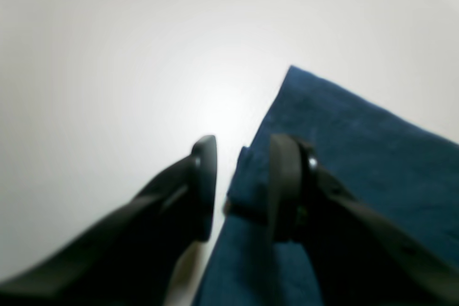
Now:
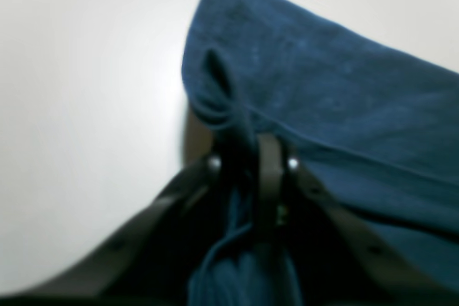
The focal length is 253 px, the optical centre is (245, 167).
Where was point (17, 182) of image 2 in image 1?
hidden
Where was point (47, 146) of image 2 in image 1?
hidden
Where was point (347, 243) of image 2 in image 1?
on the gripper
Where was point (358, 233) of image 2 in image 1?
on the gripper
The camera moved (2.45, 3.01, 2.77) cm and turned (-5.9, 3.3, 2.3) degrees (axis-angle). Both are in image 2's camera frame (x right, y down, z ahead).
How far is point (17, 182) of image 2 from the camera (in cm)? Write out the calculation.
In image 1: hidden, so can't triangulate
Depth by eye ~ 11.1 cm
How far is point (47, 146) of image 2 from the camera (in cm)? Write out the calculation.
In image 1: hidden, so can't triangulate
Depth by eye ~ 11.7 cm
